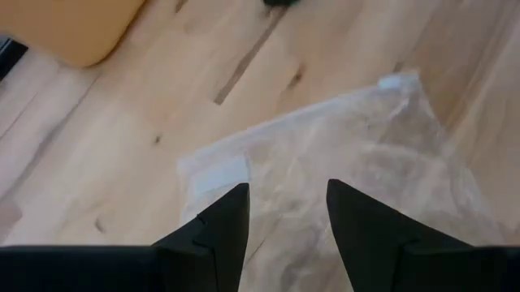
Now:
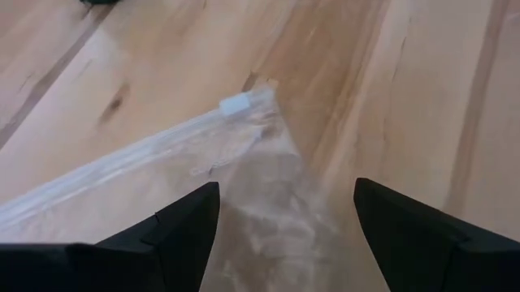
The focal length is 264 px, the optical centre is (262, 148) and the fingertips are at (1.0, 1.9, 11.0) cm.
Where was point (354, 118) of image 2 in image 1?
[481, 98]
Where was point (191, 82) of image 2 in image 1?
[354, 64]
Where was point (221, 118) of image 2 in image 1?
[378, 91]
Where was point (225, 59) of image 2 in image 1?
[379, 49]
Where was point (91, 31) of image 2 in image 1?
[274, 25]
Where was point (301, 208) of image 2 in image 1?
[438, 151]
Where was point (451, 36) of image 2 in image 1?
out of view
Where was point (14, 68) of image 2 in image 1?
[223, 50]
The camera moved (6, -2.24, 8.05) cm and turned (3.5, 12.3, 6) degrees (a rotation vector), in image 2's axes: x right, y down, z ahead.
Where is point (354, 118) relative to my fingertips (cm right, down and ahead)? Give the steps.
Same point in image 1: (481, 98)
Lens distortion: small
Corrected for the turn = (481, 98) rotated by (-3.5, -12.3, -6) degrees = (393, 103)
Parallax in x = 393 − 354 = 39 px
Pixels from centre = 393 − 262 = 131 px
Depth = (focal length × move right − pixels from centre × move ahead) / parallax = (264 × 6 − 131 × 8.05) / 39 = (1584 − 1054.55) / 39 = 529.45 / 39 = 13.6 cm
Right of the camera = (x − centre x) × depth / focal length = (354 − 262) × 13.6 / 264 = 4.7 cm
Down from the camera = (y − centre y) × depth / focal length = (118 − 148) × 13.6 / 264 = -1.5 cm
From the fingertips = (right, down, depth) − fingertips = (4.7, -1.5, 13.6) − (1.0, 1.9, 11.0) = (3.7, -3.4, 2.6) cm
Is that point where the fingertips would close? no
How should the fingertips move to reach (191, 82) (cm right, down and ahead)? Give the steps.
Same point in image 1: (354, 64)
Lens distortion: small
Corrected for the turn = (354, 64) rotated by (-3.5, -12.3, -6) degrees = (285, 79)
Parallax in x = 285 − 191 = 94 px
Pixels from centre = 285 − 262 = 23 px
Depth = (focal length × move right − pixels from centre × move ahead) / parallax = (264 × 6 − 23 × 8.05) / 94 = (1584 − 185.15) / 94 = 1398.85 / 94 = 14.9 cm
Right of the camera = (x − centre x) × depth / focal length = (191 − 262) × 14.9 / 264 = -4.0 cm
Down from the camera = (y − centre y) × depth / focal length = (82 − 148) × 14.9 / 264 = -3.7 cm
From the fingertips = (right, down, depth) − fingertips = (-4.0, -3.7, 14.9) − (1.0, 1.9, 11.0) = (-5.0, -5.6, 3.9) cm
Is that point where the fingertips would close? no
